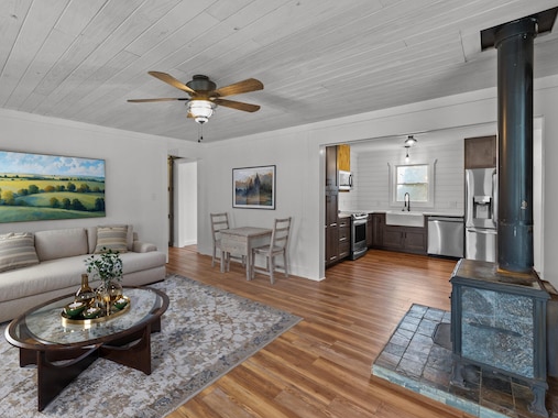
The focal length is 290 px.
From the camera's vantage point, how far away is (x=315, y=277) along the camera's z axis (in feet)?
15.1

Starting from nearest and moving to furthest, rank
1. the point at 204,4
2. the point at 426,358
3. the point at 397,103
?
the point at 204,4, the point at 426,358, the point at 397,103

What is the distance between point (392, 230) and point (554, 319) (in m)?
4.95

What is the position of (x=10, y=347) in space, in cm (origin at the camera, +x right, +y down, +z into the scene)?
(-237, 121, 243)

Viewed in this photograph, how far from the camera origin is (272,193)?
16.6ft

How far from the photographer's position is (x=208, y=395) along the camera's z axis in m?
1.97

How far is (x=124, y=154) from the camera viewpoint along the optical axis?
4740 millimetres

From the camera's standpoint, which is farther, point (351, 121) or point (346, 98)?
point (351, 121)

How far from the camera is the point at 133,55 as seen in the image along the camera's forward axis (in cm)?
210

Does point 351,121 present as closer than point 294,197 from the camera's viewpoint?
Yes

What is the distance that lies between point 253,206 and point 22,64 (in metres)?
3.69

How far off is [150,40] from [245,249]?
317 cm

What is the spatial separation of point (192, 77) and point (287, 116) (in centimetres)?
172

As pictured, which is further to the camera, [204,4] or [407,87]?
[407,87]

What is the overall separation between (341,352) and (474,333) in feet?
3.31

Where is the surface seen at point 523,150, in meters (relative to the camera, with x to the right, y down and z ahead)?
(1.58, -0.39, 1.93)

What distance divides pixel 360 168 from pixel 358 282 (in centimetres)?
399

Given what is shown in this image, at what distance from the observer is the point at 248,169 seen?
5.34 meters

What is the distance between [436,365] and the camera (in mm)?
2292

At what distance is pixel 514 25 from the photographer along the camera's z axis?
1861mm

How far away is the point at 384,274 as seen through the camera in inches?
192

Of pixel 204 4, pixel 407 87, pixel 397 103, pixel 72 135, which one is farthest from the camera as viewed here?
pixel 72 135

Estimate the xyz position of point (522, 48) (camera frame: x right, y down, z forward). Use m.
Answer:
(1.55, -1.03, 1.88)
